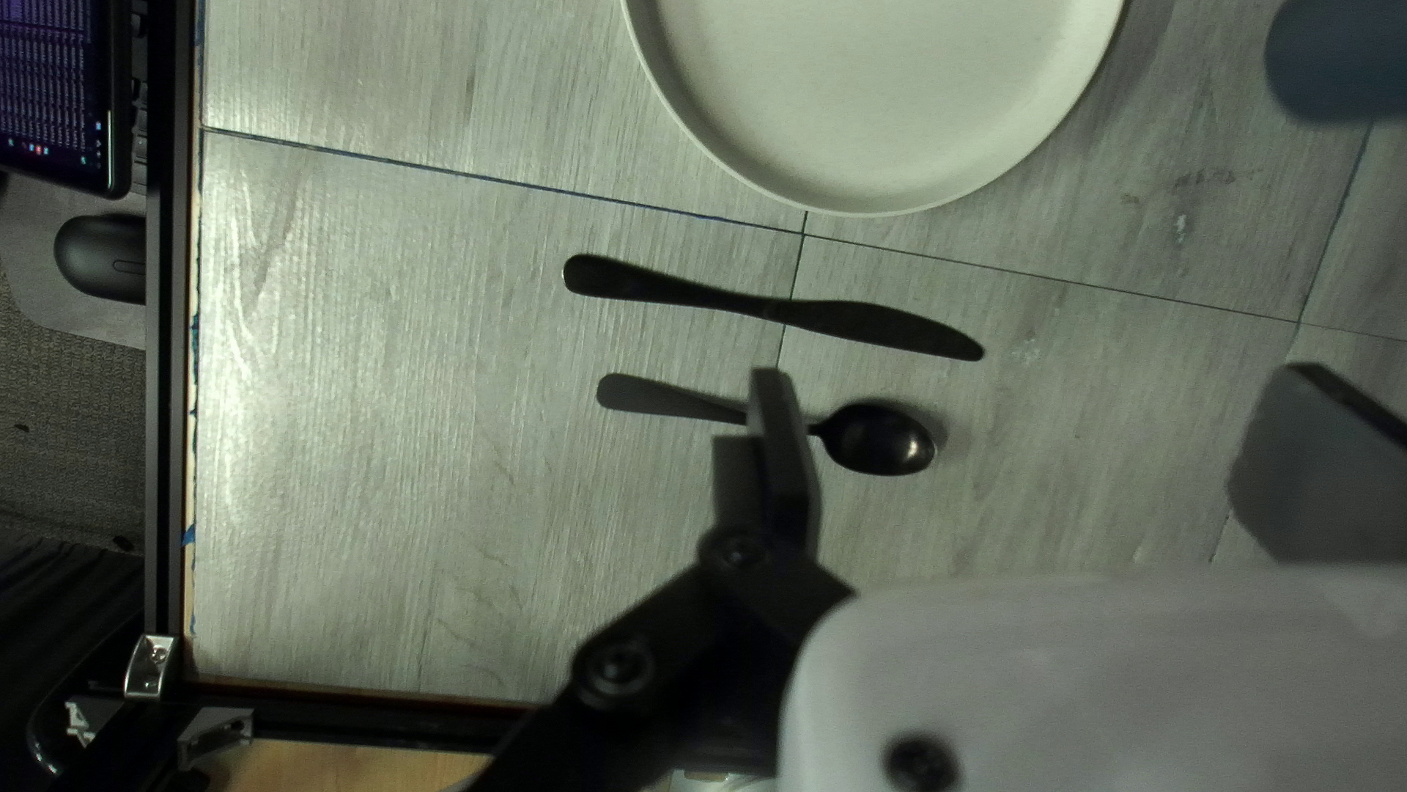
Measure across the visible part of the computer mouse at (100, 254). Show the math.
Real span: about 8.4 cm
Endpoints: (100, 215), (100, 296)
Span in pixels = 296 - 215 = 81 px
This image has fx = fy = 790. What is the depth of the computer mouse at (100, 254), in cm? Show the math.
Distance from the camera = focal length * real span / span in pixels = 790 * 8.4 / 81 = 81.9 cm
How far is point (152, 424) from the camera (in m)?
0.419
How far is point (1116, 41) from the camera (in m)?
0.414
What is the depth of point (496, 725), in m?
0.472
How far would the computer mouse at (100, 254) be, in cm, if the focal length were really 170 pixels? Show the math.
Distance from the camera = focal length * real span / span in pixels = 170 * 8.4 / 81 = 17.6 cm
